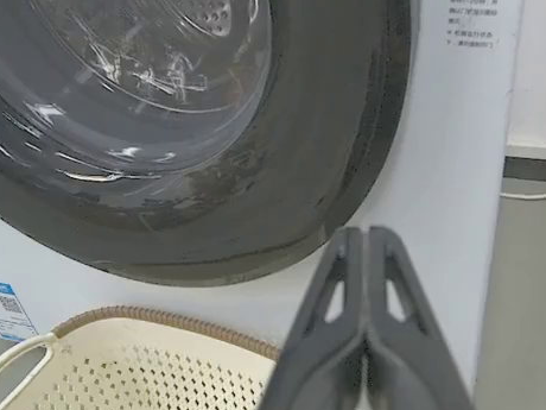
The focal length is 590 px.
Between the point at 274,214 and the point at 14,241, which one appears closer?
the point at 274,214

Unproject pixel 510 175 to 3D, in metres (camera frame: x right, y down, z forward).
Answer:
(0.420, -0.053, 0.987)

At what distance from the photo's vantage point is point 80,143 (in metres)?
0.553

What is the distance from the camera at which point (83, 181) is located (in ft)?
1.752

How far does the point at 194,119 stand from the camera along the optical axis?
506mm

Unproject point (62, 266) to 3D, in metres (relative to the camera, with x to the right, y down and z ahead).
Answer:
(-0.226, 0.067, 0.660)

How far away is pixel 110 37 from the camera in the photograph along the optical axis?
0.509 m

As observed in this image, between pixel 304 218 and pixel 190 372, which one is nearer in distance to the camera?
pixel 304 218

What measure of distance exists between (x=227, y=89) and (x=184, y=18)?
0.205 ft

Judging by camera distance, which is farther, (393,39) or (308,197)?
(308,197)

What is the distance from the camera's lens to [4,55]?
54.3 cm

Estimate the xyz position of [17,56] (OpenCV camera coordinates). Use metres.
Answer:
(-0.225, -0.132, 0.546)

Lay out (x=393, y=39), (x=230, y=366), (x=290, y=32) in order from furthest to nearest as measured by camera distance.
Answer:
(x=230, y=366)
(x=290, y=32)
(x=393, y=39)

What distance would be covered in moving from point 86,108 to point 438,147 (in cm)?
33.1

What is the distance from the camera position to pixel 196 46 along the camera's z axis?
1.554 ft

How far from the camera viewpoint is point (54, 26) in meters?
0.527

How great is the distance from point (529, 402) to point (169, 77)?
1.744 ft

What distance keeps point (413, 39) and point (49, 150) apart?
359 mm

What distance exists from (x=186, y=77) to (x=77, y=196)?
0.473 feet

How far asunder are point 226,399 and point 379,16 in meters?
0.464

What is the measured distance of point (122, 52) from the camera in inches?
20.18

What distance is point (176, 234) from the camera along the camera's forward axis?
50.1cm

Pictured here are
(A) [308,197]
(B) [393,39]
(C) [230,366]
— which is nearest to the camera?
(B) [393,39]
